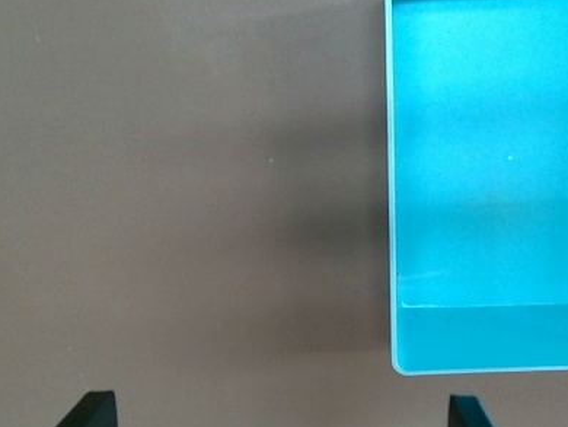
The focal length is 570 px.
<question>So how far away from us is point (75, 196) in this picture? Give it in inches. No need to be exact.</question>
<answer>22</answer>
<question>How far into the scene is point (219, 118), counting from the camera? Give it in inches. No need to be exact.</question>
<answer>21</answer>
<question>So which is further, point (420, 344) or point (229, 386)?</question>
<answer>point (229, 386)</answer>
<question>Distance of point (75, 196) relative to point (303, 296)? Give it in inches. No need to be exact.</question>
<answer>10</answer>
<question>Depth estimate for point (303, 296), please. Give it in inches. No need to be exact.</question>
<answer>23</answer>
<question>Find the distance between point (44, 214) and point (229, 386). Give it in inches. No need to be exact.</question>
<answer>10</answer>
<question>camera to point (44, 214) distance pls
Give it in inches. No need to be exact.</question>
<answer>23</answer>
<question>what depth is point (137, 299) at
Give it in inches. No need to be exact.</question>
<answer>23</answer>
